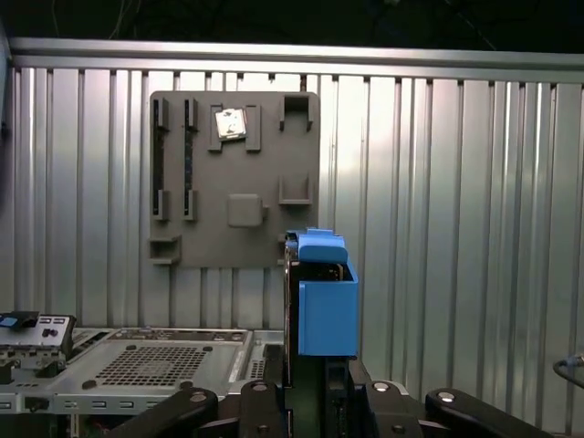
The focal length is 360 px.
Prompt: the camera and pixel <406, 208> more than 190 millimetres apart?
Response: Yep.

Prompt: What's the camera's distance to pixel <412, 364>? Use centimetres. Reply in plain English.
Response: Along the camera's viewing axis, pixel <412, 364> is 46.2 centimetres out.

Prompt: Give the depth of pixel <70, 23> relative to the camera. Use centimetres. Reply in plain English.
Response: The depth of pixel <70, 23> is 125.9 centimetres.

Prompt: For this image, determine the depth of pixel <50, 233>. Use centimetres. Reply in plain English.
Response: Pixel <50, 233> appears at a camera distance of 45.3 centimetres.

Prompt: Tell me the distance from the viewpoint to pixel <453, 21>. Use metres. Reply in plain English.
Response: Seen from the camera, pixel <453, 21> lies at a depth of 1.261 metres.

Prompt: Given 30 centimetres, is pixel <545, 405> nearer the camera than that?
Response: Nope.

